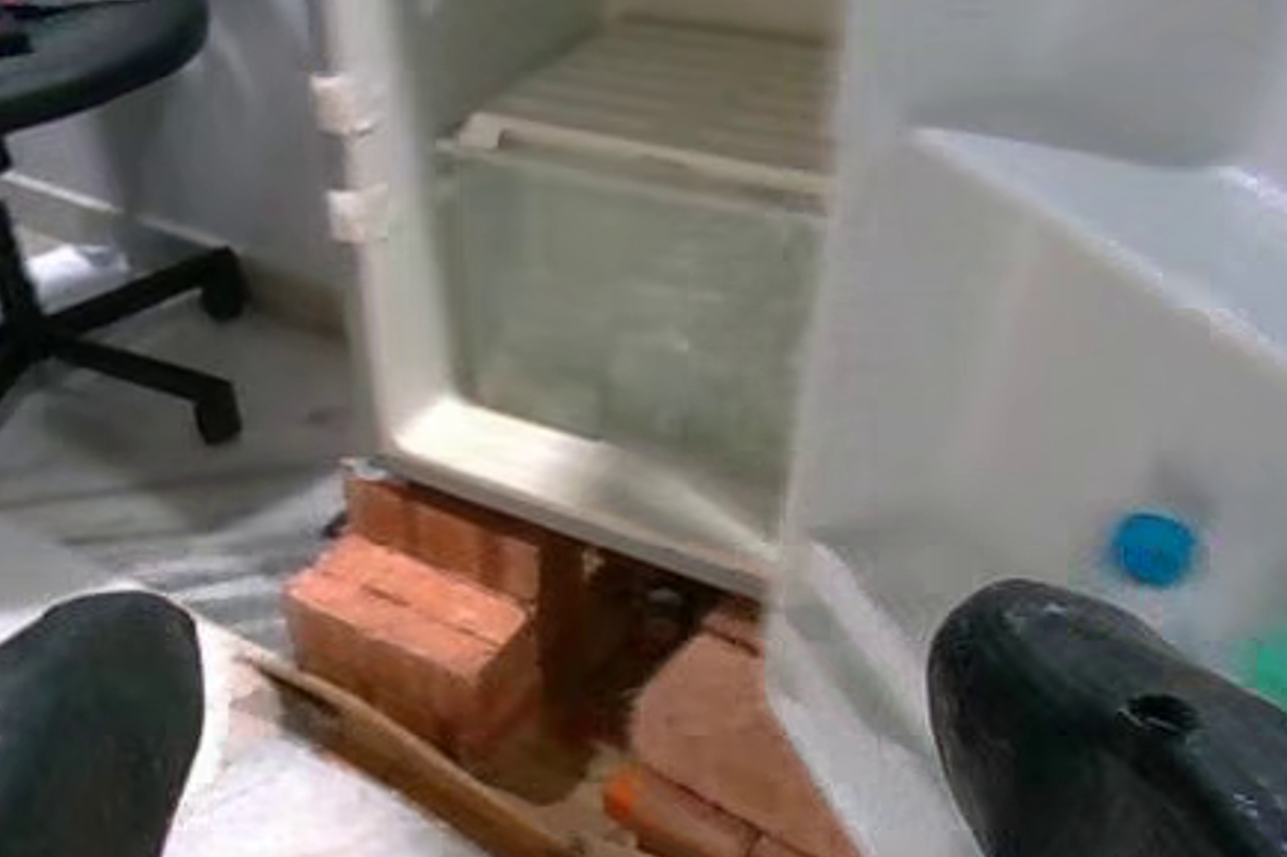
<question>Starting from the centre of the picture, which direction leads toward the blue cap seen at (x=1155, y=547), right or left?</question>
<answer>Right</answer>
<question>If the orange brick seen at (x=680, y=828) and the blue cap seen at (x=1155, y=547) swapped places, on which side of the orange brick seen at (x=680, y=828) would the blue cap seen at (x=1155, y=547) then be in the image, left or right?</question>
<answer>Left</answer>
